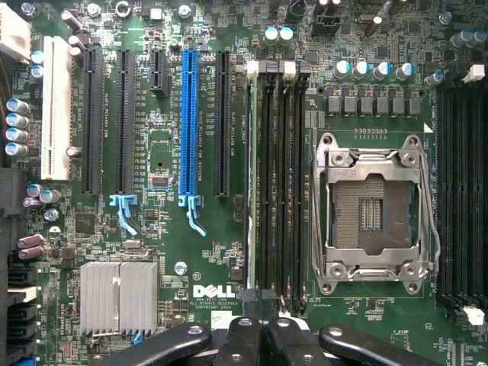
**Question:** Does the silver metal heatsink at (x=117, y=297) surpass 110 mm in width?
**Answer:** nope

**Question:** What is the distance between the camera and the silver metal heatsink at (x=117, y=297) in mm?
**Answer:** Its depth is about 182 mm.

